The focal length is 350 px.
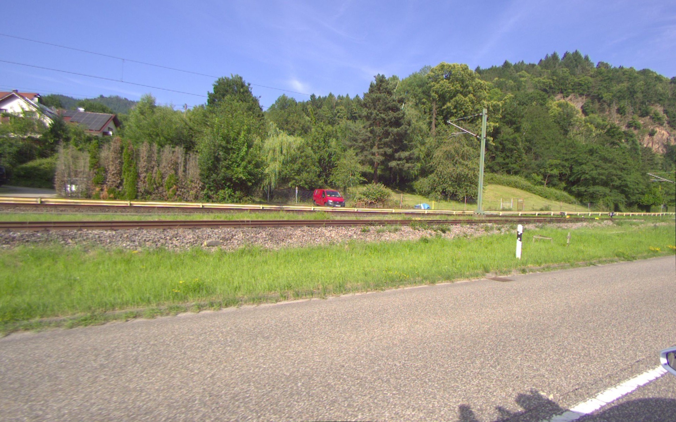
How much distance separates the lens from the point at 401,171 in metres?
56.5

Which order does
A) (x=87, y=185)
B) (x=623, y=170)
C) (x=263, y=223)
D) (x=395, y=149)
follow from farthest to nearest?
(x=623, y=170) > (x=395, y=149) > (x=87, y=185) > (x=263, y=223)

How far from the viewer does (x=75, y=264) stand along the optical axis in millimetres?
7037

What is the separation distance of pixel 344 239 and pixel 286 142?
99.5 feet

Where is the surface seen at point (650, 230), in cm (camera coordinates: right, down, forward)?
(2043, 110, 2284)

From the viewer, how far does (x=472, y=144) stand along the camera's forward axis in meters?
65.6

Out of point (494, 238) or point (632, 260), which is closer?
point (632, 260)

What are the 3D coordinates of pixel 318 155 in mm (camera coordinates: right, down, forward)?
(-3046, -7707, 48121)

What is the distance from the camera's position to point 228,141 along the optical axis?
2722 cm

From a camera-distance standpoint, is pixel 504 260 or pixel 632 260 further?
pixel 632 260

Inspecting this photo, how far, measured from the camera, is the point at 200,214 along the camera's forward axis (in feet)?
47.6

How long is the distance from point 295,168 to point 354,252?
29727mm

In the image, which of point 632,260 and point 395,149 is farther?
point 395,149

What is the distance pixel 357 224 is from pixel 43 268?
30.0 feet

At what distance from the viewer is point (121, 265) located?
23.1 ft

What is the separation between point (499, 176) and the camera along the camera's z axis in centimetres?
7992

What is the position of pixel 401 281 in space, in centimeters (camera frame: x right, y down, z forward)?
(129, 139, 735)

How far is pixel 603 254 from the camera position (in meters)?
12.6

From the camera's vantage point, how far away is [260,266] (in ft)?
26.5

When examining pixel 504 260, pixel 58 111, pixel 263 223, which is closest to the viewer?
pixel 504 260

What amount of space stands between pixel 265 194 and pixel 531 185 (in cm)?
6123

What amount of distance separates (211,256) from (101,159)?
19.8m

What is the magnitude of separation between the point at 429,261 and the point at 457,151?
1982 inches
